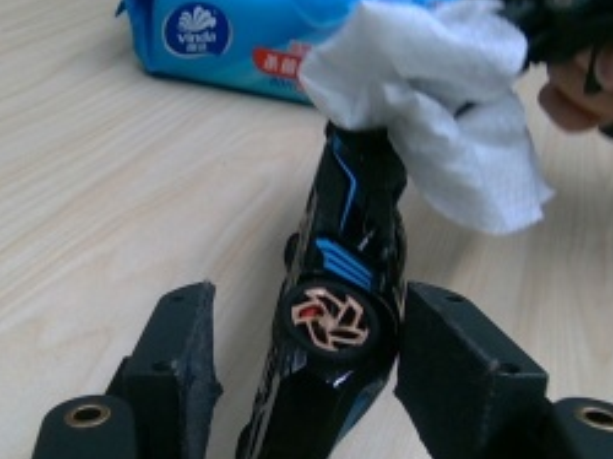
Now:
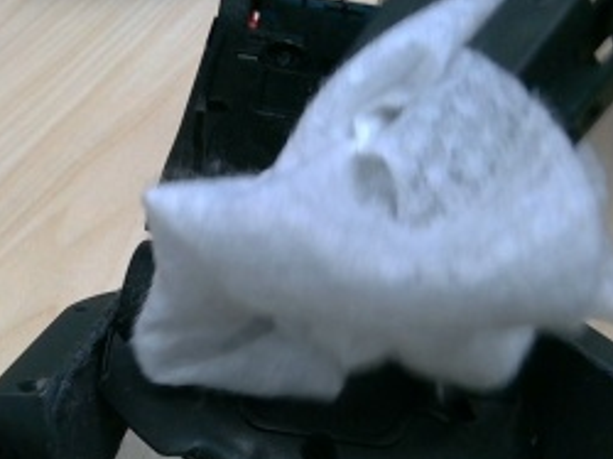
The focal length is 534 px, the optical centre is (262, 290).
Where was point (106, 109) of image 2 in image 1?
[145, 178]
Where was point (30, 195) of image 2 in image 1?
[81, 232]
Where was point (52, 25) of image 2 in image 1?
[90, 95]
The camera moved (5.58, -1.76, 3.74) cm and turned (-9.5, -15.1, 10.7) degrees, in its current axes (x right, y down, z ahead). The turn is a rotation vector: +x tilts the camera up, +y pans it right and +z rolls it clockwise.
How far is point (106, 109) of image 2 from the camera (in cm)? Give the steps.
In image 1: (145, 178)
Lens distortion: small
With the camera's turn undone = (145, 178) rotated by (9.5, 15.1, -10.7) degrees = (258, 97)
Shift in x = 258 − 106 = 152 px
Pixels from centre = 258 − 262 = -4 px
Depth = (focal length × move right − pixels from centre × move ahead) / shift = (534 × 5.58 − (-4) × 3.74) / 152 = (2979.72 − (-14.96)) / 152 = 2994.68 / 152 = 19.7 cm
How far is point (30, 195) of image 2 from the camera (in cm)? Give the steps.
In image 1: (81, 232)
Lens distortion: small
With the camera's turn undone = (81, 232) rotated by (9.5, 15.1, -10.7) degrees = (210, 167)
Shift in x = 210 − 30 = 180 px
Pixels from centre = 210 − 262 = -52 px
Depth = (focal length × move right − pixels from centre × move ahead) / shift = (534 × 5.58 − (-52) × 3.74) / 180 = (2979.72 − (-194.48)) / 180 = 3174.2 / 180 = 17.6 cm
